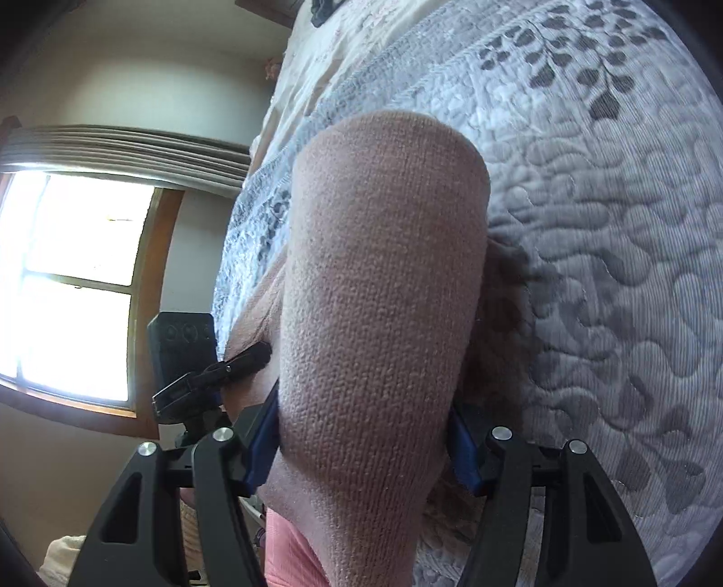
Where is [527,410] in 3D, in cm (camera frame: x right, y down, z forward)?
(8.6, 5.3, 11.9)

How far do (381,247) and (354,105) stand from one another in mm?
426

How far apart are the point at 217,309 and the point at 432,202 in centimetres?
88.7

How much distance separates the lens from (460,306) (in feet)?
0.298

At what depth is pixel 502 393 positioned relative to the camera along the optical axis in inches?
5.31

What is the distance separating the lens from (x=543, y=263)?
0.400ft

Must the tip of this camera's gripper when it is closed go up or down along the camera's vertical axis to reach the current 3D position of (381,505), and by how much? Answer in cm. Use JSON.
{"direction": "down", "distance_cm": 3.1}

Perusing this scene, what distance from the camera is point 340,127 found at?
0.310 ft

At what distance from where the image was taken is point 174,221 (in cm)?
124.9

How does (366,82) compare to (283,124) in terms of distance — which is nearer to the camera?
(366,82)

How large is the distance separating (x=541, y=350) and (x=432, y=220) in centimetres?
9.1

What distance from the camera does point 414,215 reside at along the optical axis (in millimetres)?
85

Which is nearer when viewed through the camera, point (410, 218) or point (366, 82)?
point (410, 218)

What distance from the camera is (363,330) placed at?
0.082 metres

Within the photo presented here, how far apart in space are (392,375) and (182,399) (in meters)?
0.188

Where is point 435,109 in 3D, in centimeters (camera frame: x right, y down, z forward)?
(6.9, -18.8, 20.6)

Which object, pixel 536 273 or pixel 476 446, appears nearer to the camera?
pixel 476 446

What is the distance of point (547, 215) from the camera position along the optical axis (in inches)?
4.62

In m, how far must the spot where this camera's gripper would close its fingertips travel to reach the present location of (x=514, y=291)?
0.095

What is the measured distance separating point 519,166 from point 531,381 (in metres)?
0.126

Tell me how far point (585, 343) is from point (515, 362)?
4.3cm

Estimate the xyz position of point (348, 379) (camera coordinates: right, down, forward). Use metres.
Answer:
(-0.004, 0.021, 0.080)

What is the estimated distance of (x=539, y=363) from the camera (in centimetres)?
11.9

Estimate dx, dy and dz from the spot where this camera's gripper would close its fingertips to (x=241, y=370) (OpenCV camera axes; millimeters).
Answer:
(-89, 9, 57)

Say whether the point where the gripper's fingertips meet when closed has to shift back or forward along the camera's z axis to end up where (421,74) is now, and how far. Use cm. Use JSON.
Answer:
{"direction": "forward", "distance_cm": 10.2}

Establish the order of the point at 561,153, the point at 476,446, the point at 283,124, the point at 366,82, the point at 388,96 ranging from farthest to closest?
the point at 283,124 > the point at 366,82 > the point at 388,96 > the point at 561,153 > the point at 476,446

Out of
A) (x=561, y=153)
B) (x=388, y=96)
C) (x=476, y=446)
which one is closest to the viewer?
(x=476, y=446)
